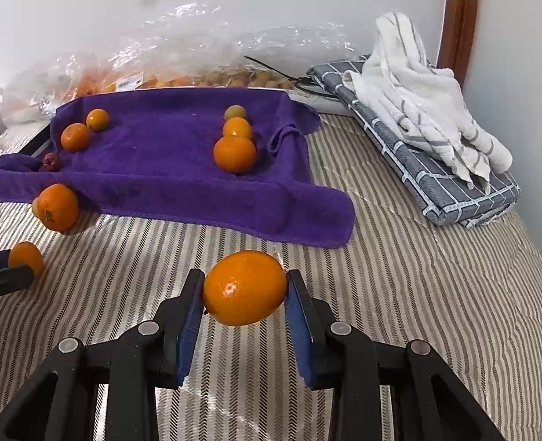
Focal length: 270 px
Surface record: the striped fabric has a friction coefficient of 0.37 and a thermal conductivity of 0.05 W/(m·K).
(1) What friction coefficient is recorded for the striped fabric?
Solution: The recorded friction coefficient of the striped fabric is 0.37.
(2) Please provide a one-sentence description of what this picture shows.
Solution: A black gripper holds a round orange fruit above a striped fabric surface, with a padded purple fabric item holding more fruit behind it.
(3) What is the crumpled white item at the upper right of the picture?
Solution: It is a white cloth that resembles a towel.
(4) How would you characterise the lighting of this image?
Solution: The scene is brightly and fairly evenly lit.
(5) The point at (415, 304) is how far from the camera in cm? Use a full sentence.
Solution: The estimated depth of the point at (415, 304) from the camera is 17.1 cm.
